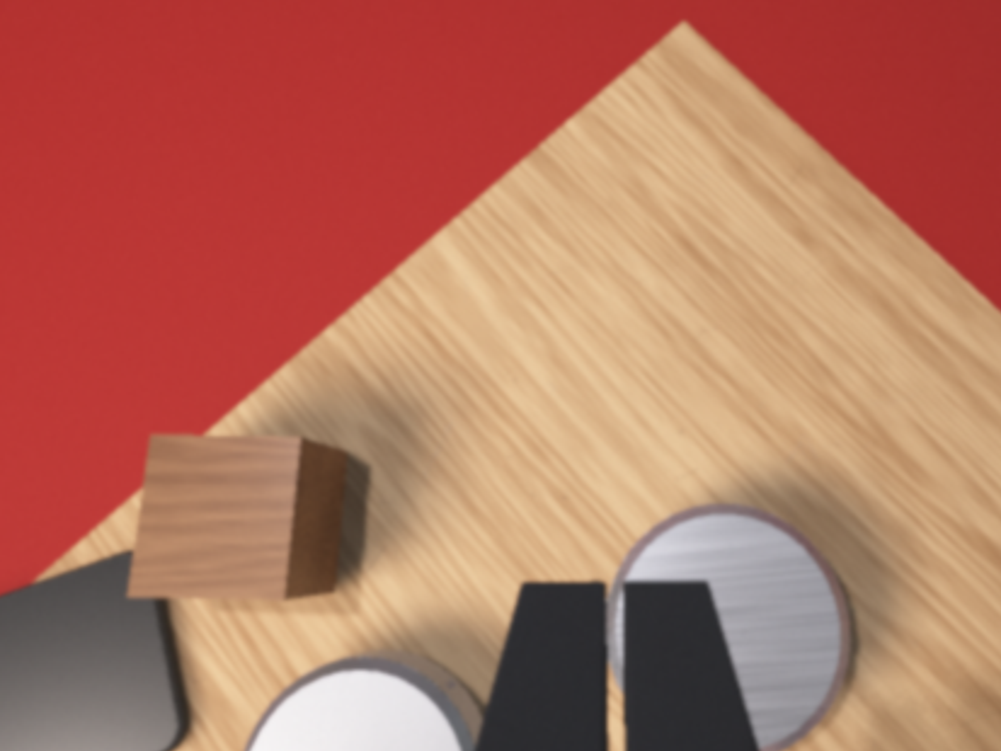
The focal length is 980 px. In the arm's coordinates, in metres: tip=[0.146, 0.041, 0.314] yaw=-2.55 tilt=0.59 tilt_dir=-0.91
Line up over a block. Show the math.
Block: at (238, 519)
Spot straight below the gripper: (649, 581)
Offset right in the picture ≈ -0.141 m
Offset up in the picture ≈ 0.021 m
Picture right, in the arm's axes = (cos(yaw), sin(yaw)) = (cos(-2.55), sin(-2.55)) = (-0.830, -0.558)
Picture up, in the arm's axes = (-sin(yaw), cos(yaw)) = (0.558, -0.830)
Move = offset right × picture right + offset up × picture up = -0.141 × (-0.830, -0.558) + 0.021 × (0.558, -0.830) = (0.129, 0.061) m
Goal = tip + move = (0.146, 0.041) + (0.129, 0.061) = (0.275, 0.102) m
Length of the move = √(0.129² + 0.061²) = 0.143 m
Already lined up (within 0.02 m)? 0.143 ≥ 0.02, so no
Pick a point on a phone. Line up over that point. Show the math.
Phone: at (44, 694)
Spot straight below the gripper: (649, 581)
Offset right in the picture ≈ -0.230 m
Offset up in the picture ≈ -0.041 m
Picture right, in the arm's axes = (cos(yaw), sin(yaw)) = (cos(-2.55), sin(-2.55)) = (-0.830, -0.558)
Picture up, in the arm's axes = (-sin(yaw), cos(yaw)) = (0.558, -0.830)
Move = offset right × picture right + offset up × picture up = -0.230 × (-0.830, -0.558) + (-0.041) × (0.558, -0.830) = (0.168, 0.162) m
Goal = tip + move = (0.146, 0.041) + (0.168, 0.162) = (0.314, 0.203) m
Length of the move = √(0.168² + 0.162²) = 0.233 m
Already lined up (within 0.02 m)? 0.233 ≥ 0.02, so no
